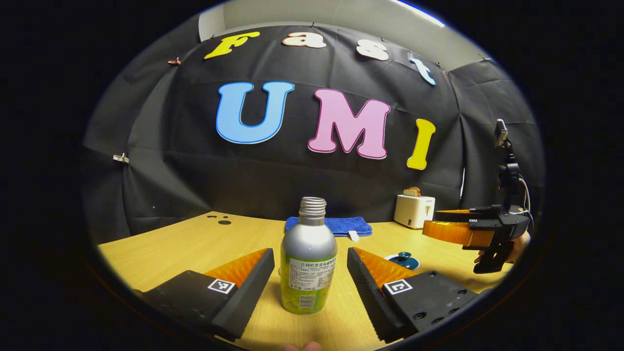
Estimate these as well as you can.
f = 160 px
(1) Is the spot at (x=334, y=289) nearer to the point the photo was taken from than the spot at (x=257, y=130)? True or false?
Solution: true
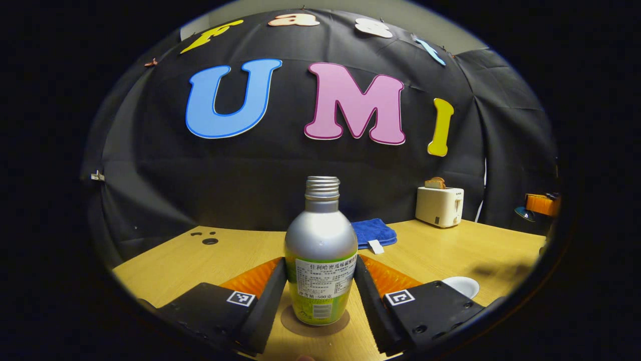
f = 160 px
(2) Is the spot at (x=366, y=65) nearer to the point the photo was taken from than the spot at (x=244, y=255)? True or false?
Solution: false
